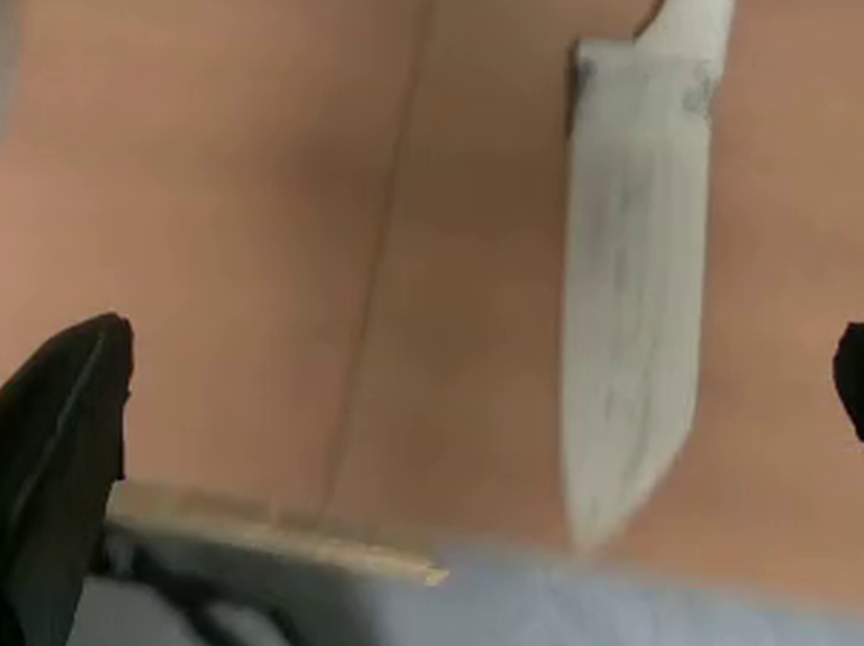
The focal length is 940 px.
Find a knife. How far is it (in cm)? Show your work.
Pixel: (645, 84)
Endpoints: (572, 190), (705, 207)
Apparent size = √((705 - 572)² + (207 - 190)²) = 134 px
Physical size ≈ 4.4 cm
Distance from the camera = focal length · physical size / apparent size = 940 · 4.4 / 134 = 30.9 cm
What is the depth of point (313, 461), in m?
0.30
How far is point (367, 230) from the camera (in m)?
0.32
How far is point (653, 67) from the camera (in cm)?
31.9
